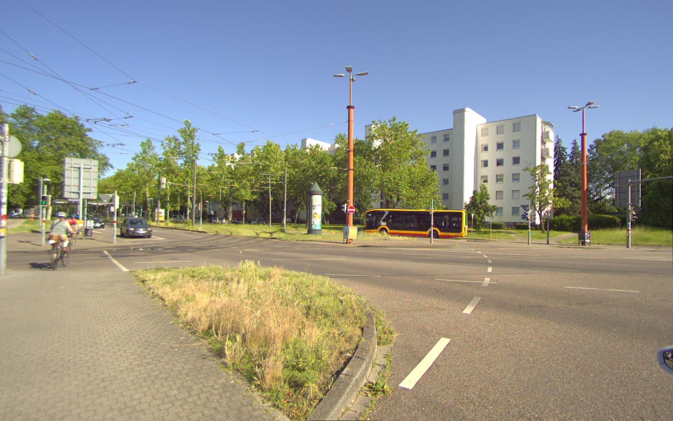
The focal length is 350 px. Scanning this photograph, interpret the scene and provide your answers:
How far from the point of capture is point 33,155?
58303 millimetres

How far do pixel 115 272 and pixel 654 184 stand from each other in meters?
59.7

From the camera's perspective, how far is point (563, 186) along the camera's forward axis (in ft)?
237

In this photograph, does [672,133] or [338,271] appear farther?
[672,133]

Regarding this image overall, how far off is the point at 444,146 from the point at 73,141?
226ft

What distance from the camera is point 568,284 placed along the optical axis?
801 cm

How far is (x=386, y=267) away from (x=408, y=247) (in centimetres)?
909

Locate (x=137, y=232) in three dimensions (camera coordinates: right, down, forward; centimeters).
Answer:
(-1725, 163, 2948)

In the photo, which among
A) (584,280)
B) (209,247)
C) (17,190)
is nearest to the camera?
(584,280)

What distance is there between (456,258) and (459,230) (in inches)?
1031

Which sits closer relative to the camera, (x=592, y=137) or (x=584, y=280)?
(x=584, y=280)

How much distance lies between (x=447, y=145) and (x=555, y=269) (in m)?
60.1

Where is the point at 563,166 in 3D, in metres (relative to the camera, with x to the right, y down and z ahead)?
(48.19, -9.48, 73.95)

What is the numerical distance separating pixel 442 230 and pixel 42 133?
6944 cm

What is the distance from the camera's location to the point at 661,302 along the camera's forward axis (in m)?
6.32

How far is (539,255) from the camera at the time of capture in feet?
51.4

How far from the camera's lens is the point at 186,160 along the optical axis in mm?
46191

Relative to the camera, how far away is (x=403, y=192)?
153ft

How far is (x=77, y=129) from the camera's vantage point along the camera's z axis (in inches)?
2487

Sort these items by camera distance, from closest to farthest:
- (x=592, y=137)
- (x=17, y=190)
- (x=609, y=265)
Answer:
(x=609, y=265) < (x=17, y=190) < (x=592, y=137)

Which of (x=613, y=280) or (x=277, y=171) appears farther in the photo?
(x=277, y=171)

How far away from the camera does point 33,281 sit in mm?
7465

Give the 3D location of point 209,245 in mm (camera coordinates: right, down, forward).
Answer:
(-7203, 1725, 19112)
